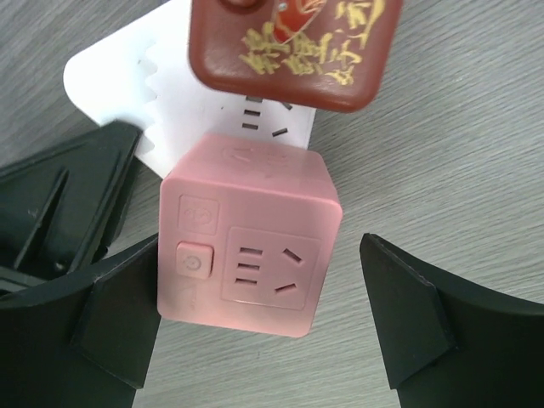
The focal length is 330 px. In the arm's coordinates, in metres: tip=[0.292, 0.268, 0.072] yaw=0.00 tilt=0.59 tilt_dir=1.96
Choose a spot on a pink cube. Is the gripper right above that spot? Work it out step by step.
Pink cube: pixel (246, 242)
Going straight down, the gripper lands at: (267, 243)
Gap right in the picture ≈ 0.002 m
Gap up in the picture ≈ 0.017 m
Picture right, in the arm's axes = (cos(yaw), sin(yaw)) = (cos(0.00), sin(0.00)) = (1.000, 0.000)
Picture up, in the arm's axes = (-sin(yaw), cos(yaw)) = (0.000, 1.000)
Move = gap right * picture right + gap up * picture up = 0.002 * (1.000, 0.000) + 0.017 * (0.000, 1.000) = (0.002, 0.017) m
Target = tip + move = (0.292, 0.268) + (0.002, 0.017) = (0.294, 0.285) m
Length of the move = sqrt(0.002^2 + 0.017^2) = 0.017 m
Lined up (within 0.02 m)? 0.017 < 0.02, so yes
